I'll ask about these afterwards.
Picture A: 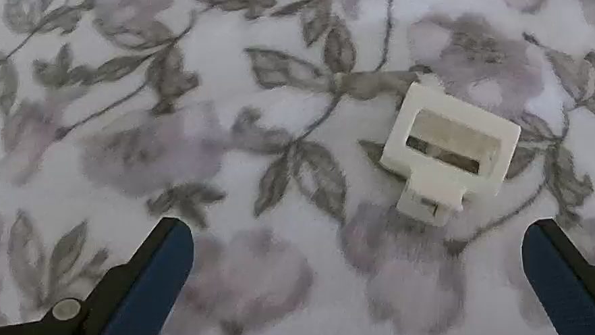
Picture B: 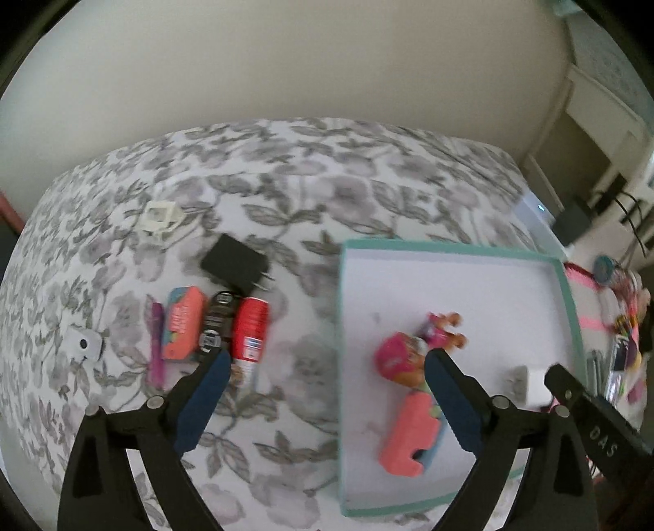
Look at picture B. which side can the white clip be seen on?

left

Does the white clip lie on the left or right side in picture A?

right

